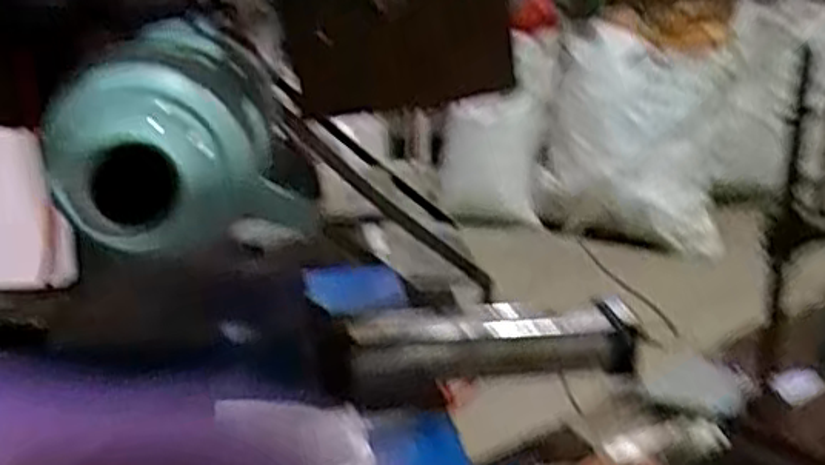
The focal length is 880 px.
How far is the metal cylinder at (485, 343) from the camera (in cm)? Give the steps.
Endpoints: (338, 349), (640, 330)
Actual size: about 26.9 cm
Apparent size = sqrt((640 - 338)^2 + (349 - 330)^2) = 303 px
Depth = focal length * actual size / apparent size = 880 * 26.9 / 303 = 78.1 cm
